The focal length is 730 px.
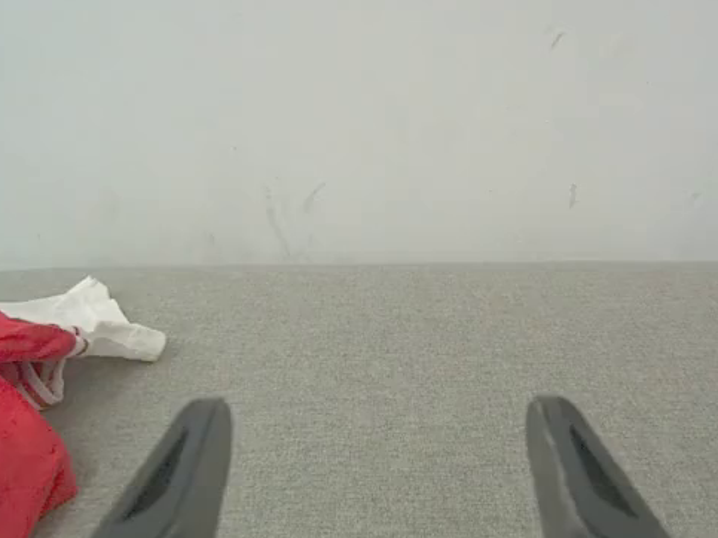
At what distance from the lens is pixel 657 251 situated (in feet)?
2.181

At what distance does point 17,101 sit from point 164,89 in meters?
0.126

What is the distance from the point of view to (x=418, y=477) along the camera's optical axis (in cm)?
29.9

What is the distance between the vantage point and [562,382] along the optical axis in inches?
13.94

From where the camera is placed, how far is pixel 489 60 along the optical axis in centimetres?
60.2

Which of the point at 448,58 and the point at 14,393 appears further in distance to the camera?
the point at 448,58

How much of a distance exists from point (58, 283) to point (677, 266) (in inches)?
16.66

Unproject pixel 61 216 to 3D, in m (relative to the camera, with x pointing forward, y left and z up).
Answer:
(0.691, 0.269, 0.046)

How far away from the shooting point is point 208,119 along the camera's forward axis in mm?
641

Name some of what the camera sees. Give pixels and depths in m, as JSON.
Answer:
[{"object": "wall", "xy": [411, 21], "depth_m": 0.593}]

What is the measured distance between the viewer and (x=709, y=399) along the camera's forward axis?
334mm

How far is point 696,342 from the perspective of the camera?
0.385m

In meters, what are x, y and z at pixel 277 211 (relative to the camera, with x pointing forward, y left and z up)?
(0.675, 0.073, 0.050)

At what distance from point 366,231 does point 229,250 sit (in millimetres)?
129

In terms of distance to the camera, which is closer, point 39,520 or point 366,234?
point 39,520

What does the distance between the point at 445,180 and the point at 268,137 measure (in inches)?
6.13

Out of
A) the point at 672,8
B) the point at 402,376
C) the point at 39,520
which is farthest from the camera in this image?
the point at 672,8

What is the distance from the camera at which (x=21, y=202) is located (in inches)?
27.10
